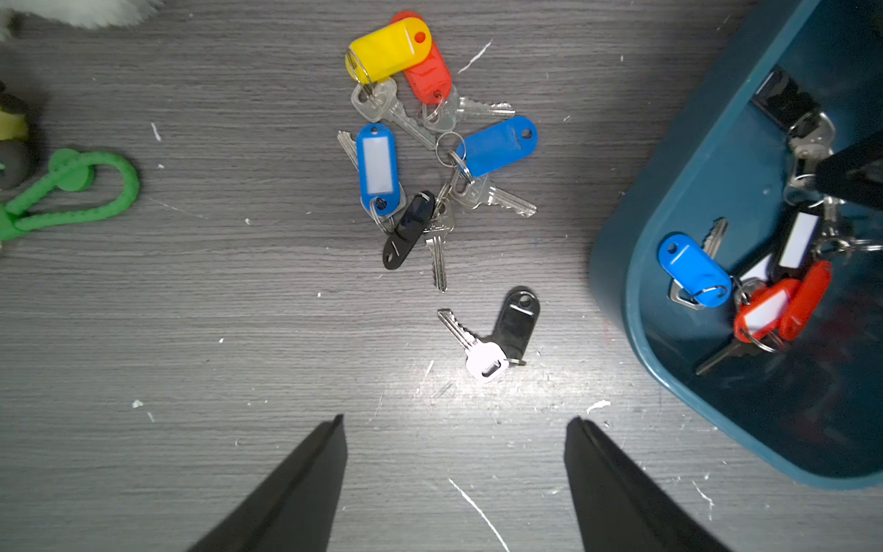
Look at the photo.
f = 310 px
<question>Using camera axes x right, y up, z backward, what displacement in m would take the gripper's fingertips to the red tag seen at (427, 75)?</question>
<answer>[-0.011, 0.149, -0.074]</answer>
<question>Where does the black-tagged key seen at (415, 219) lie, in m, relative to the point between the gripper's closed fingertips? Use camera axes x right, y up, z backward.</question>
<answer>[-0.018, 0.075, -0.076]</answer>
